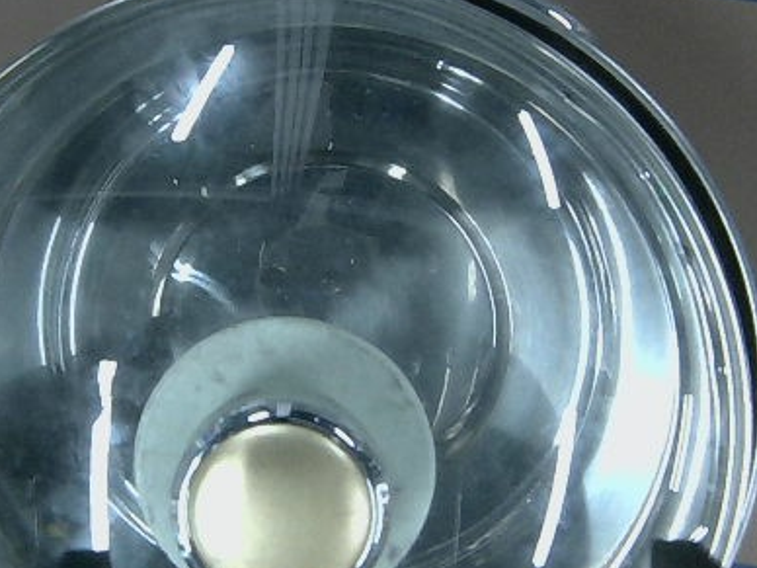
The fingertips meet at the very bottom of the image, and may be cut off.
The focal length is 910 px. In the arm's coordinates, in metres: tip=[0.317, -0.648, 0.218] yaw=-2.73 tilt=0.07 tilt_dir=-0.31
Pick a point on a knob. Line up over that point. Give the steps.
Knob: pixel (283, 502)
Spot straight below the gripper: (373, 515)
Gap right in the image ≈ -0.018 m
Gap up in the image ≈ 0.003 m
Image right, in the arm's axes = (cos(yaw), sin(yaw)) = (cos(-2.73), sin(-2.73)) = (-0.916, -0.400)
Image up, in the arm's axes = (-sin(yaw), cos(yaw)) = (0.400, -0.916)
Move = gap right · image right + gap up · image up = -0.018 · (-0.916, -0.400) + 0.003 · (0.400, -0.916) = (0.018, 0.004) m
Goal = tip + move = (0.317, -0.648) + (0.018, 0.004) = (0.335, -0.644) m
Length of the move = √(0.018² + 0.004²) = 0.018 m
Lined up already (within 0.02 m)? 0.018 < 0.02, so yes
